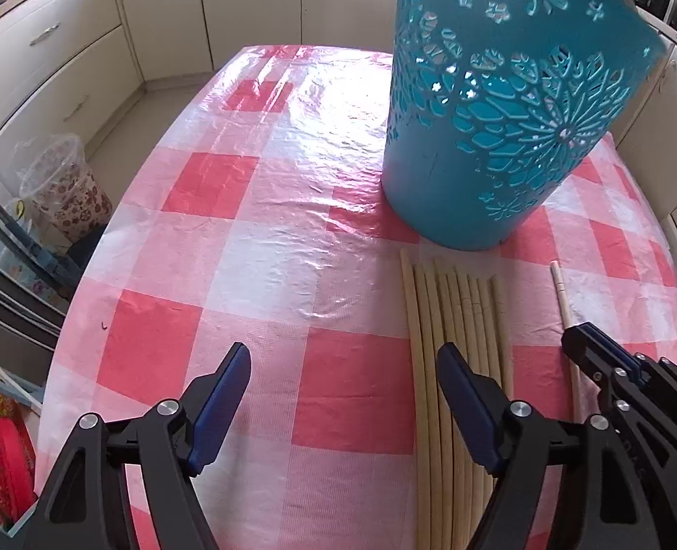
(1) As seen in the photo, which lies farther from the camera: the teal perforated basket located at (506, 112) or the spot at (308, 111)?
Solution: The spot at (308, 111).
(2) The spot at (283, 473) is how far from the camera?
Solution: 10.9 cm.
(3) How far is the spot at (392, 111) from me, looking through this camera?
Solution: 13.7 cm.
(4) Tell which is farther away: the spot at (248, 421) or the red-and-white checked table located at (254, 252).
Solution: The red-and-white checked table located at (254, 252).
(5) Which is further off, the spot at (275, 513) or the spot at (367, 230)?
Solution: The spot at (367, 230).
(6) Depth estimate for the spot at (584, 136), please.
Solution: 7.9 cm.
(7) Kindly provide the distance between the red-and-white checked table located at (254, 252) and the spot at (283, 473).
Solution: 11.3 cm.
